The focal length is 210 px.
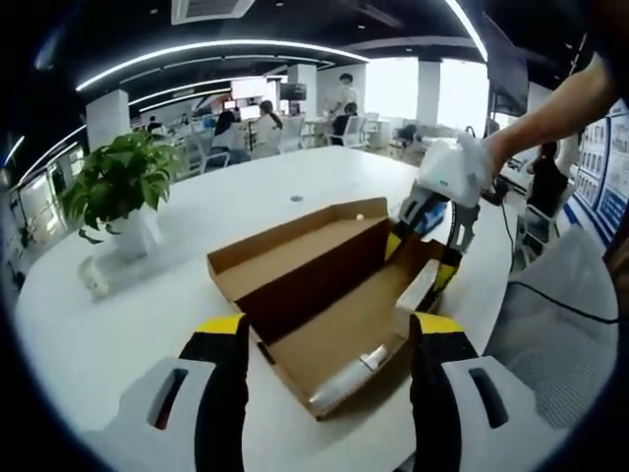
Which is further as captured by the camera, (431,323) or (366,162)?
(366,162)

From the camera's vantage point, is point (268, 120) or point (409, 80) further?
point (409, 80)

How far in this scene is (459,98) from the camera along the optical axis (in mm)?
3321

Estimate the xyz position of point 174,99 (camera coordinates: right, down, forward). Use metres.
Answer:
(-4.619, -3.990, 4.276)

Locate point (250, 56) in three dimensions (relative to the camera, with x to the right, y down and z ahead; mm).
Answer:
(-2005, -4699, 3982)

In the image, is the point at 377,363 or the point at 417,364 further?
the point at 377,363

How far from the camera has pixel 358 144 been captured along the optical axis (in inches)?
119.31

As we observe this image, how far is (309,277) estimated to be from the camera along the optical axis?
0.278 meters

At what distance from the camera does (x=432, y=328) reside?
0.083 metres

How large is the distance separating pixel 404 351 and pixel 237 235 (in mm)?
420

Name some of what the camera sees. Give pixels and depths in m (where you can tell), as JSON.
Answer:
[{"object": "white tube", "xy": [344, 379], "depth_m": 0.188}, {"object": "cardboard shoe box", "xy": [339, 320], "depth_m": 0.285}, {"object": "table", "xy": [118, 324]}, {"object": "potted plant", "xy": [113, 192]}, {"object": "long white printed carton", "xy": [419, 285]}]

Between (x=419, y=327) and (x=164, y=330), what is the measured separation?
14.31 inches

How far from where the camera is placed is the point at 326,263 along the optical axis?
29.1cm

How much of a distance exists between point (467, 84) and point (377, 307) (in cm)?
538.8

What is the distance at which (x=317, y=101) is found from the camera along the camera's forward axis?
239.72 inches

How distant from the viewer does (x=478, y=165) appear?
5.93 inches

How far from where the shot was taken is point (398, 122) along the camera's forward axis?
4.575m

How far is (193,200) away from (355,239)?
24.81 inches
